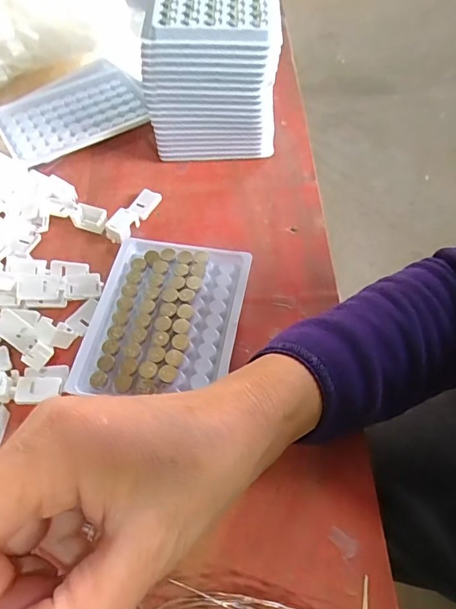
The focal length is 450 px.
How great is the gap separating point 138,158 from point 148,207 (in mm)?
72

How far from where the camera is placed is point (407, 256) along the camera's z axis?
105.8cm

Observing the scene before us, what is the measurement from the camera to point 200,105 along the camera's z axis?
14.24 inches

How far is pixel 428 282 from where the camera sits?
28.1cm

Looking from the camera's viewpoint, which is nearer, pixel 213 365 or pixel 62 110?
pixel 213 365

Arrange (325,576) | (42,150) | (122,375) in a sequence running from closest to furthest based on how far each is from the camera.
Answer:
(325,576) < (122,375) < (42,150)

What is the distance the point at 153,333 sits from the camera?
0.30 metres

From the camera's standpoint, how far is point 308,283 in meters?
0.33

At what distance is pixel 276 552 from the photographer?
233 mm

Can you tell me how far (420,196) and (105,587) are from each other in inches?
47.70

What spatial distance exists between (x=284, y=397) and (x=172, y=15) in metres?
0.29

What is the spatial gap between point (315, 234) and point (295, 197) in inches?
1.54

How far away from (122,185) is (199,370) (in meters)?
0.19

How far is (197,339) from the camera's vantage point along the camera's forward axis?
302 millimetres

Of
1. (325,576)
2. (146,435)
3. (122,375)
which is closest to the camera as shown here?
(146,435)

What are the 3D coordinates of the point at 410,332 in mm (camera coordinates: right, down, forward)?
(101, 16, 253)

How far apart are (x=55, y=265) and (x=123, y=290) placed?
0.05 m

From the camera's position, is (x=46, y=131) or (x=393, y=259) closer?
(x=46, y=131)

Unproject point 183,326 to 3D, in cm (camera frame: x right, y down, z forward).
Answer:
(-3.0, 1.5, 30.0)

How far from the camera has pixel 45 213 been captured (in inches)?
13.99

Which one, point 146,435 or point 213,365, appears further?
point 213,365

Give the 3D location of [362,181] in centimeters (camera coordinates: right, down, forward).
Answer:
(34.4, -31.3, 120.3)

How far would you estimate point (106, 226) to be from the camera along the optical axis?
347 millimetres
